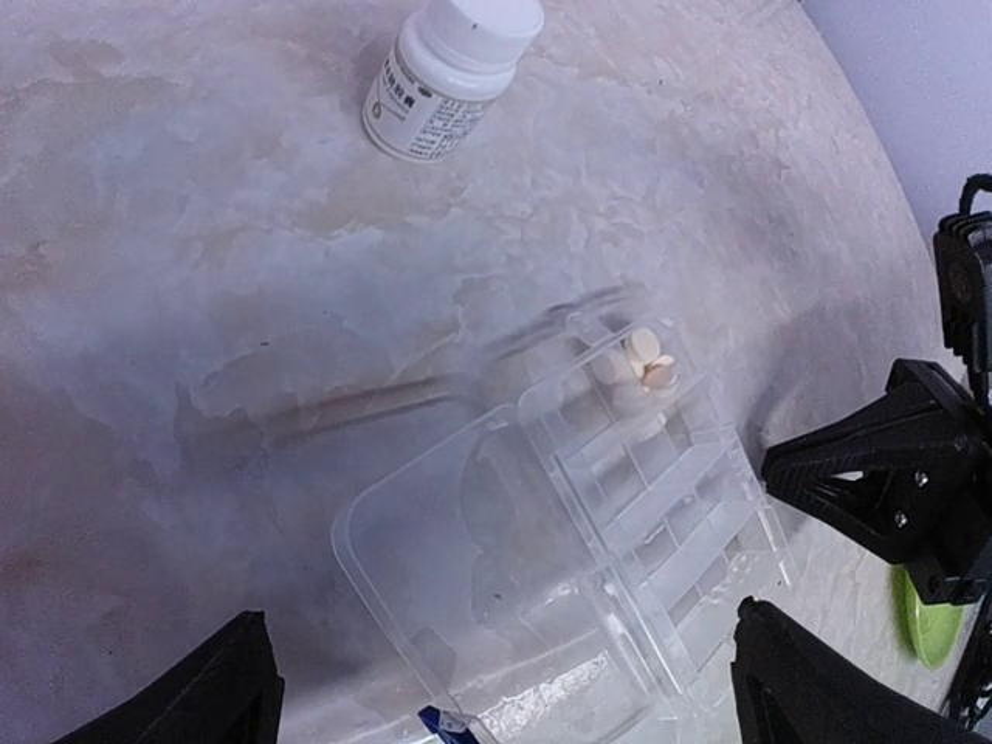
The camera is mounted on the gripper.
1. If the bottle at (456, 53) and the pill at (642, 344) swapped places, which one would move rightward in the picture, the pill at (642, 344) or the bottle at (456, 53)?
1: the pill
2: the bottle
2: the bottle
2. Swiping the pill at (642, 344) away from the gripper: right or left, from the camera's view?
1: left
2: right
2: right
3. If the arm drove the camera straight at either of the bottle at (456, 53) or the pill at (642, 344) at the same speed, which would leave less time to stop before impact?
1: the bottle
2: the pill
1: the bottle
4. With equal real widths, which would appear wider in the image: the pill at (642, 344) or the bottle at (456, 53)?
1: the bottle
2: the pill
1: the bottle
